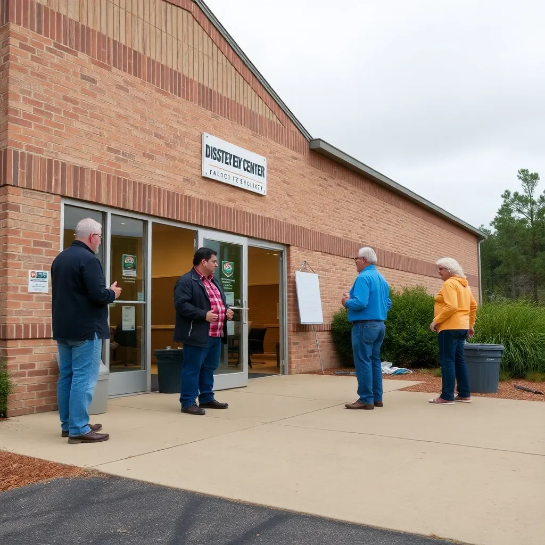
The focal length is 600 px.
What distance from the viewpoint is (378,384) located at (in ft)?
24.2

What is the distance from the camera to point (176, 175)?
9117 mm

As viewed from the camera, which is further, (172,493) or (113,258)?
(113,258)

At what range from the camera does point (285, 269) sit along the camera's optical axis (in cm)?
1189

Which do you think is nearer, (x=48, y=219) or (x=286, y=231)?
(x=48, y=219)

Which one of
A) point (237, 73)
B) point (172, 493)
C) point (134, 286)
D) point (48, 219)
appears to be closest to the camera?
point (172, 493)

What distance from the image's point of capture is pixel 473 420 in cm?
648

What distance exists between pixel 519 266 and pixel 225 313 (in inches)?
1474

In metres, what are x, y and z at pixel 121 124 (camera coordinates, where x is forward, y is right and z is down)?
(8.30, -2.08, -2.03)

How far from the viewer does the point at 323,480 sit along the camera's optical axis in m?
4.10

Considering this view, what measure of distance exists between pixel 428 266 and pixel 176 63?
11.6 meters

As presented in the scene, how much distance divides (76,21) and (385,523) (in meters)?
7.13

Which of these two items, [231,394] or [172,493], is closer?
[172,493]

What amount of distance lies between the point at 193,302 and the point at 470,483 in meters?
3.75

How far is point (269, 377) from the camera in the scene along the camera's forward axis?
11281 mm

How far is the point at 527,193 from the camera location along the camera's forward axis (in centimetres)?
4353

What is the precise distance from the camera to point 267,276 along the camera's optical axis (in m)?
17.8

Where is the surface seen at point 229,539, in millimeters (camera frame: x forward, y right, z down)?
(3082, -218, 1360)

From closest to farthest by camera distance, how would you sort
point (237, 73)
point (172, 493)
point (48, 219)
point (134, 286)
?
point (172, 493) < point (48, 219) < point (134, 286) < point (237, 73)

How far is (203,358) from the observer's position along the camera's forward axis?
22.6ft

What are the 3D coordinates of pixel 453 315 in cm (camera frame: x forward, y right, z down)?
(738, 221, 53)

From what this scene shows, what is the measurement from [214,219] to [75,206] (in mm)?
2635

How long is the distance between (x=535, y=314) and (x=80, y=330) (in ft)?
29.2
